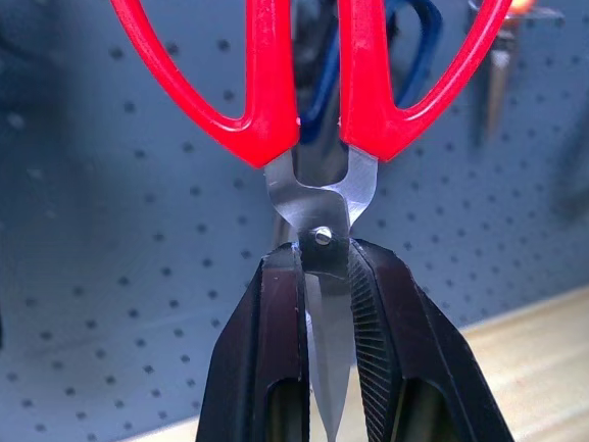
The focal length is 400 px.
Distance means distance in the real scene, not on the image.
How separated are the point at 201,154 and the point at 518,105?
214mm

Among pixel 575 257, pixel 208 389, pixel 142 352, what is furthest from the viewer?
pixel 575 257

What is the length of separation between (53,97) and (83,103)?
0.013 metres

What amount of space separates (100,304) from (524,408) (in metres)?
0.309

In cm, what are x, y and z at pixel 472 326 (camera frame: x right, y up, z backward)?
(16.3, -9.7, -37.1)

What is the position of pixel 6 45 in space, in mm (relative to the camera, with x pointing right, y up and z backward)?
(-128, 78, -175)

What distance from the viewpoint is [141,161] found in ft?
0.711

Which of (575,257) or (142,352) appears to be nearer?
(142,352)

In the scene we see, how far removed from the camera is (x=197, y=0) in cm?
19.4

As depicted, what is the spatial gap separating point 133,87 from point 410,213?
0.638 feet

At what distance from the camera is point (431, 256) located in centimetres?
31.3

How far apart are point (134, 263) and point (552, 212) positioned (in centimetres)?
33.7

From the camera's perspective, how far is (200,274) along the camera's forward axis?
26.3 cm

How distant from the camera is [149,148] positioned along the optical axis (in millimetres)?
215

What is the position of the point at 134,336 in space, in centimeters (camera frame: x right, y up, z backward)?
(-10.9, -7.8, -27.0)

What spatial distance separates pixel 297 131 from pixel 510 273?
337 mm

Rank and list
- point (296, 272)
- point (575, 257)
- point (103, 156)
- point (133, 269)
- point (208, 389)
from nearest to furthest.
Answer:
point (208, 389) → point (296, 272) → point (103, 156) → point (133, 269) → point (575, 257)

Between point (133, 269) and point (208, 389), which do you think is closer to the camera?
point (208, 389)

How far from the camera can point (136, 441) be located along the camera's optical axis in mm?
278

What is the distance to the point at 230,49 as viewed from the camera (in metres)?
0.206

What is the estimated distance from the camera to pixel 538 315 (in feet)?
1.263

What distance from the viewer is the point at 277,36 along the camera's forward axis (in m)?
0.085

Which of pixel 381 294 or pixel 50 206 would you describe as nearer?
pixel 381 294
